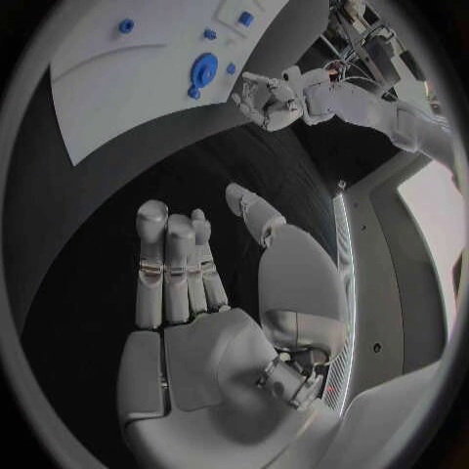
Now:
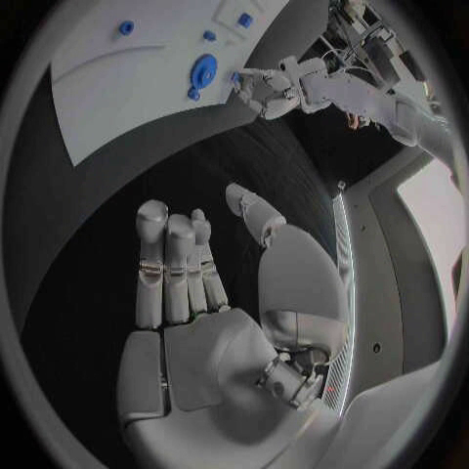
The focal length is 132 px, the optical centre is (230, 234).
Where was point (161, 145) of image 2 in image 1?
[161, 144]
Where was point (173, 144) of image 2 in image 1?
[173, 143]
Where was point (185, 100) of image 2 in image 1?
[185, 98]
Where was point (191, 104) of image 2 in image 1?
[192, 102]
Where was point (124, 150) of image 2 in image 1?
[124, 150]
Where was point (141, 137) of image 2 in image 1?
[141, 136]
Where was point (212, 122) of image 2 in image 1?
[212, 121]
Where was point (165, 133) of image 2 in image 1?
[165, 132]
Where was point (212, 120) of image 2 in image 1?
[212, 119]
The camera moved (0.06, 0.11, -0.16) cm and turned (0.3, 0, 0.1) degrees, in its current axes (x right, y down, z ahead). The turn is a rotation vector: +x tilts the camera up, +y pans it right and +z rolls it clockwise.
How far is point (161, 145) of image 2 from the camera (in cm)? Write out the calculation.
Same point in image 1: (161, 144)
Lens distortion: too large to triangulate
Depth ≈ 26.8 cm
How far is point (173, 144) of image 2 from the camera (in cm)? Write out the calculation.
Same point in image 1: (173, 143)
Lens distortion: too large to triangulate
Depth ≈ 30.6 cm
